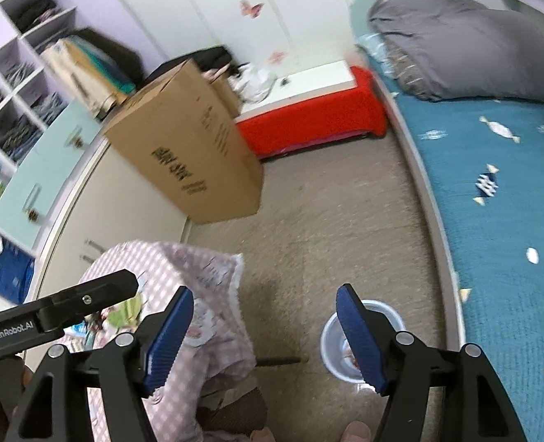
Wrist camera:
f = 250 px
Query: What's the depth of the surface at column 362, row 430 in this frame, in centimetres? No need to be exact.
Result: 64 centimetres
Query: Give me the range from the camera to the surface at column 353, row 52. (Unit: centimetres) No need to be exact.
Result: 122 centimetres
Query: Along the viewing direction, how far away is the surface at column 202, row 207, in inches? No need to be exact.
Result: 55 inches
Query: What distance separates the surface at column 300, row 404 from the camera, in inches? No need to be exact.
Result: 31 inches
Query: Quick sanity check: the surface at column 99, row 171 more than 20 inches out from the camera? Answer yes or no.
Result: yes
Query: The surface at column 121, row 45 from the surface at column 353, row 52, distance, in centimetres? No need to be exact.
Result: 140 centimetres
